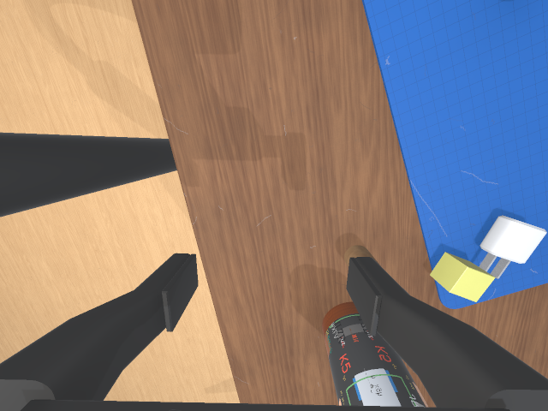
Compute the depth of the charger located at (509, 243) in camera coordinates. I need it in cm. Just the number.

16.9

Estimate the real-world distance between the charger located at (509, 243) and the cube located at (461, 276). I need it in cm. Just the number.

4.4

need distance the spot at pixel (396, 241) to the spot at pixel (181, 117)
I need it in cm. Just the number.

20.6

Compared with the spot at pixel (181, 117), is the spot at pixel (248, 390) closer to the camera? Answer yes or no.

no

camera to the spot at pixel (332, 330) longer than camera to the spot at pixel (441, 63)? Answer yes or no.

yes

